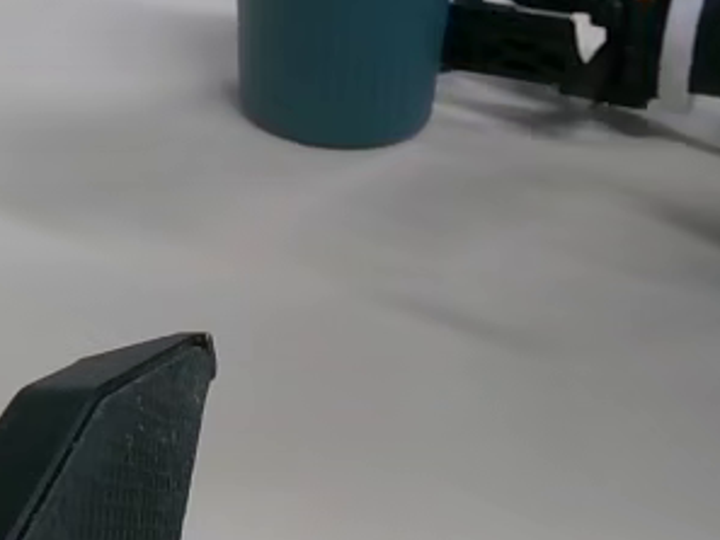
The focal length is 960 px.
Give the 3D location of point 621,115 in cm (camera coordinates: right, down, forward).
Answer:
(11.5, -6.8, 41.1)

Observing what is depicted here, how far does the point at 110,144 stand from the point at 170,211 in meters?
0.052

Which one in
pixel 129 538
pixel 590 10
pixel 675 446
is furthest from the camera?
pixel 590 10

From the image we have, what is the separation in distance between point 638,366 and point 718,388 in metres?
0.023

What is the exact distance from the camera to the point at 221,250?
0.290 metres

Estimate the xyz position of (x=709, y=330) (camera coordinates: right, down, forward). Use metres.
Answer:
(0.105, 0.018, 0.280)

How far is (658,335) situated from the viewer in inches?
10.80

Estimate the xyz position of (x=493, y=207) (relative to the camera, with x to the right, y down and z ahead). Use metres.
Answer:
(0.047, -0.022, 0.329)

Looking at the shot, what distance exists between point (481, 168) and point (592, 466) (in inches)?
6.05

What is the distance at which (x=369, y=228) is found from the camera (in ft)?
1.011

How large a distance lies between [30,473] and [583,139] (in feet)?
1.120

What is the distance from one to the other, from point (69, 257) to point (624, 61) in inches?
9.01

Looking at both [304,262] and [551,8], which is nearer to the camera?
[304,262]

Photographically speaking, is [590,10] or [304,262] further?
[590,10]

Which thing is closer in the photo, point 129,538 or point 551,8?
point 129,538

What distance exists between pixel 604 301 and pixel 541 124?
0.126 meters

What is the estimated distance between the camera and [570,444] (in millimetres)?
231

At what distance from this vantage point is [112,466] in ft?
0.255

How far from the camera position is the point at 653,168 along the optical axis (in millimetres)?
369

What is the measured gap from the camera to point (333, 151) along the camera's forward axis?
35.3 cm

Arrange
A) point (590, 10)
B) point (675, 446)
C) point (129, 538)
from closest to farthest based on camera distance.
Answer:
point (129, 538) < point (675, 446) < point (590, 10)

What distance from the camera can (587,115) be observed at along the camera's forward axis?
0.406 meters

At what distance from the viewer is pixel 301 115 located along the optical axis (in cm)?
34.8
